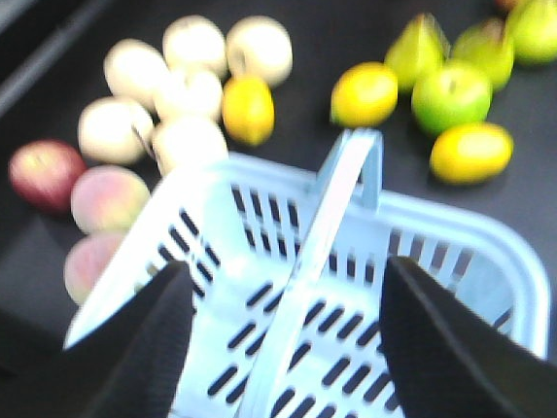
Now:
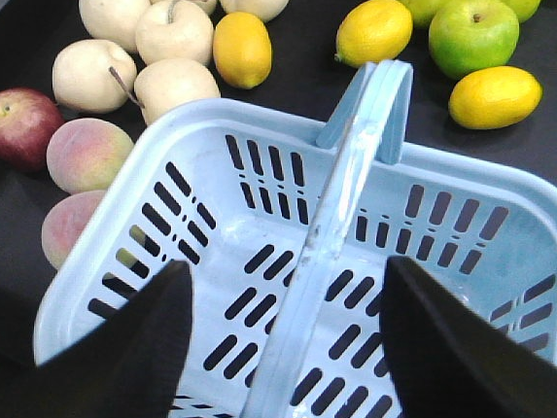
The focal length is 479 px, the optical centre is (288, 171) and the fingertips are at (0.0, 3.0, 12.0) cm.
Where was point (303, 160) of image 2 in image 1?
[298, 209]
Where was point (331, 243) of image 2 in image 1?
[311, 274]
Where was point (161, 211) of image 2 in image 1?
[174, 251]
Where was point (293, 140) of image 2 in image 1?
[289, 192]
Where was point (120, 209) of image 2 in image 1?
[137, 249]
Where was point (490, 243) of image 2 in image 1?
[463, 278]
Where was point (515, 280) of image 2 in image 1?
[484, 312]
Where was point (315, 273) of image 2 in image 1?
[297, 298]
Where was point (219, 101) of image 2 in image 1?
[226, 158]
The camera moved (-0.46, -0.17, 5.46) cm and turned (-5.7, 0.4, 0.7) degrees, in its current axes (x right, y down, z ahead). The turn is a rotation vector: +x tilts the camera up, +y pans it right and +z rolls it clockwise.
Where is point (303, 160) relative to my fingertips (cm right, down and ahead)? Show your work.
In image 1: (298, 209)
Lens distortion: small
With the camera's turn undone = (298, 209) rotated by (5.7, -0.4, -0.7) degrees = (295, 161)
Disparity in x = 295 − 303 = -8 px, too small to triangulate
Depth ≈ 33.6 cm
Right of the camera = (x − centre x) × depth / focal length = (303 − 288) × 33.6 / 479 = 1.1 cm
Down from the camera = (y − centre y) × depth / focal length = (160 − 171) × 33.6 / 479 = -0.8 cm
Offset = (right, down, depth) − fingertips = (1.1, -0.8, 33.6) − (0.0, 3.0, 12.0) = (1.1, -3.8, 21.6) cm
Would closing now pinch that exact spot? no
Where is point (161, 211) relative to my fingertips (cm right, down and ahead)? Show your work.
In image 1: (174, 251)
Lens distortion: small, but the point shifts too little to triangulate reliably
Depth ≈ 34.4 cm
Right of the camera = (x − centre x) × depth / focal length = (161 − 288) × 34.4 / 479 = -9.1 cm
Down from the camera = (y − centre y) × depth / focal length = (211 − 171) × 34.4 / 479 = 2.9 cm
Offset = (right, down, depth) − fingertips = (-9.1, 2.9, 34.4) − (0.0, 3.0, 12.0) = (-9.1, -0.1, 22.4) cm
Would closing now pinch that exact spot? no
